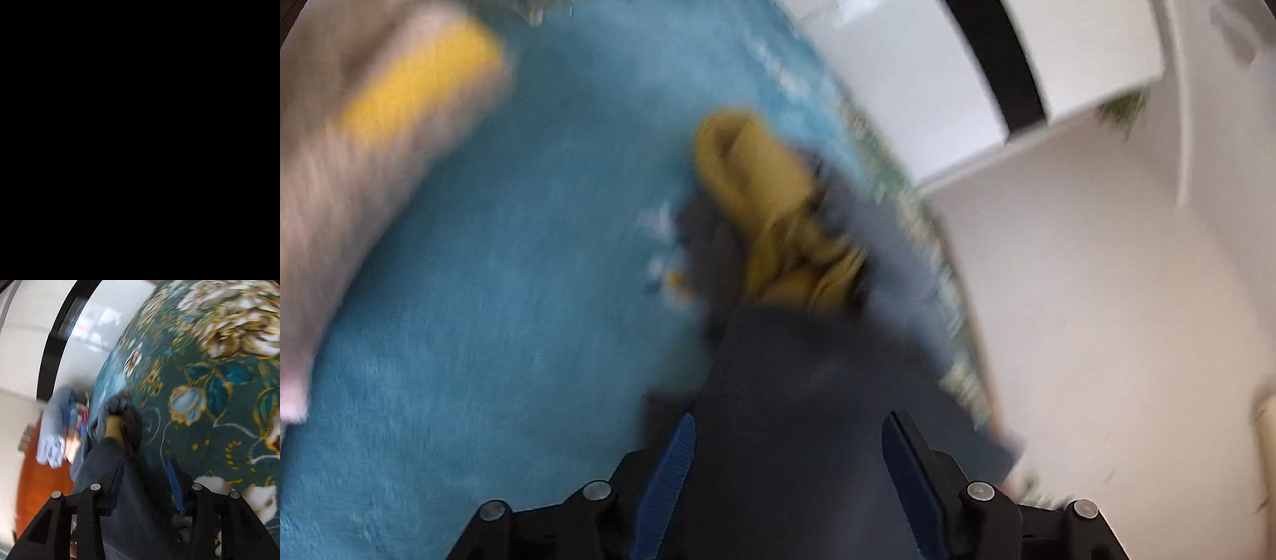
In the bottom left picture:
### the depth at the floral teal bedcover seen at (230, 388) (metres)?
0.136 metres.

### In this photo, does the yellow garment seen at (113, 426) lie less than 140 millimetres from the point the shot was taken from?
No.

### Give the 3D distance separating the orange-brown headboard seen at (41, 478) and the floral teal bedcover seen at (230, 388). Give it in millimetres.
1389 millimetres.

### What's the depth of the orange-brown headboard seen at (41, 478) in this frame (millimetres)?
887 millimetres.

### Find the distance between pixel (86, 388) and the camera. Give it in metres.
1.712 metres.

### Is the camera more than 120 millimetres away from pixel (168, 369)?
Yes.

